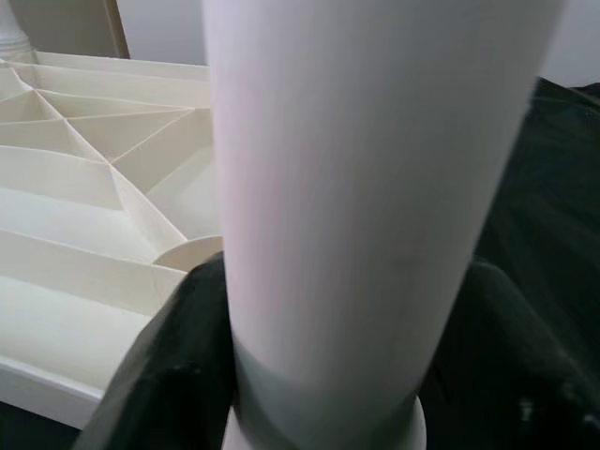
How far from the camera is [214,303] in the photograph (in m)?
0.063

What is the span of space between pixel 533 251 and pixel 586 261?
0.080ft

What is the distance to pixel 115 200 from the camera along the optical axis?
0.697ft

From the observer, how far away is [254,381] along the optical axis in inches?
2.41

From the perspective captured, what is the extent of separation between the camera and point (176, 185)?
0.765 feet

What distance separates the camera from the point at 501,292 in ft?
0.210

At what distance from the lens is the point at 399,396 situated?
2.40 inches

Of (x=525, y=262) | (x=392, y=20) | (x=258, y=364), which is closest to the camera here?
(x=392, y=20)

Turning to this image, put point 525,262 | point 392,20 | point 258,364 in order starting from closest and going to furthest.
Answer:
point 392,20, point 258,364, point 525,262

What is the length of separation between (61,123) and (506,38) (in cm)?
28.4

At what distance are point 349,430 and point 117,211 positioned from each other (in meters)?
0.190

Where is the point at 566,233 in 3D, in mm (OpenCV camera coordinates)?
(155, 9, 218)

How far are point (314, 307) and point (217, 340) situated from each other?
0.058 ft

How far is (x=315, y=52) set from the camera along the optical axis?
0.042 m

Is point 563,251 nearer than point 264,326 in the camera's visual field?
No

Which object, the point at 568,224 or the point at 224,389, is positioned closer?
the point at 224,389

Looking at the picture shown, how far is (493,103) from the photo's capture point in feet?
0.144

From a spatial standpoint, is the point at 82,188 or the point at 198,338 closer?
the point at 198,338

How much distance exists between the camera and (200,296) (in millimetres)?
64

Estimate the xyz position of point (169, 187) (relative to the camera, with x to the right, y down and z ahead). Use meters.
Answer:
(-0.078, -0.018, 0.230)

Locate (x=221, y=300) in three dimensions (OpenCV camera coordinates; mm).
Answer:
(-13, 14, 64)

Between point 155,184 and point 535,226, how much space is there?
0.759ft
